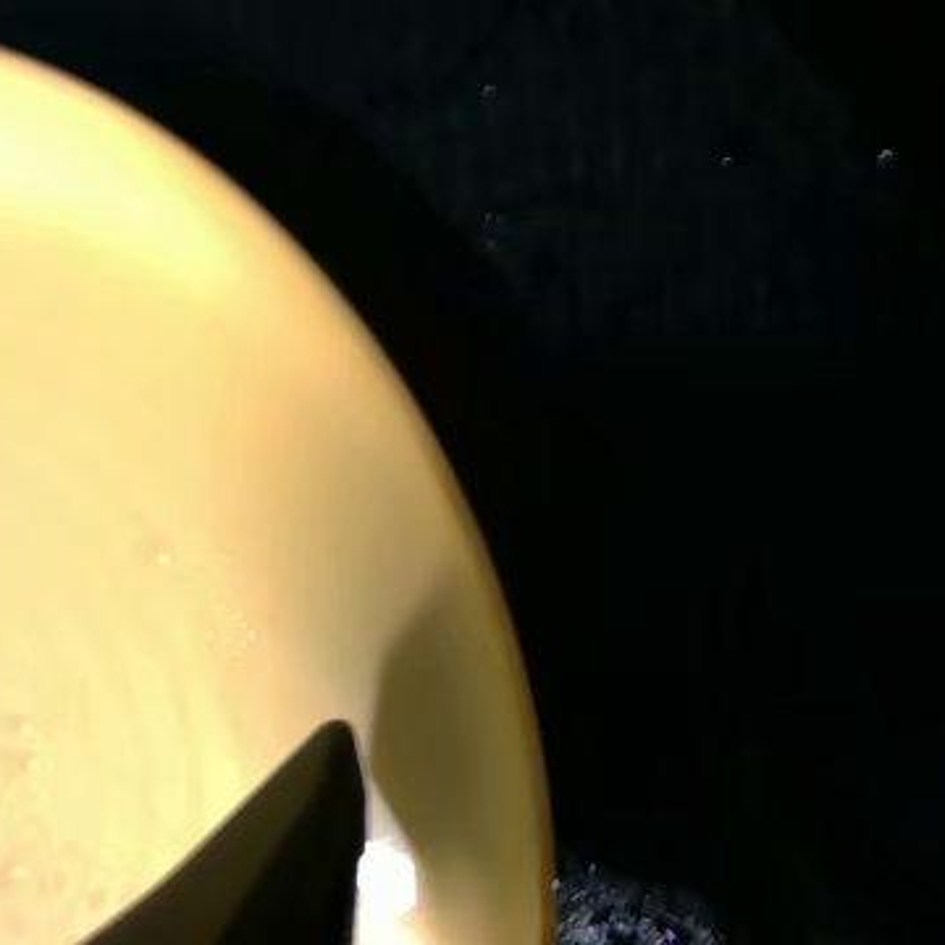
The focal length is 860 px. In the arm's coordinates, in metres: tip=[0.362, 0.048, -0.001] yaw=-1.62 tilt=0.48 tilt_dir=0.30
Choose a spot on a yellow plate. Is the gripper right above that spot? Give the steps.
Yellow plate: pixel (80, 542)
Going straight down, the gripper lands at: (513, 776)
Gap right in the image ≈ -0.061 m
Gap up in the image ≈ 0.025 m
Image right, in the arm's axes = (cos(yaw), sin(yaw)) = (cos(-1.62), sin(-1.62)) = (-0.049, -0.999)
Image up, in the arm's axes = (-sin(yaw), cos(yaw)) = (0.999, -0.049)
Move = gap right × image right + gap up × image up = -0.061 × (-0.049, -0.999) + 0.025 × (0.999, -0.049) = (0.028, 0.060) m
New position = tip + move = (0.362, 0.048) + (0.028, 0.060) = (0.390, 0.108) m
Distance to move = √(0.028² + 0.060²) = 0.066 m
Lined up (within 0.02 m)? 0.066 ≥ 0.02, so no
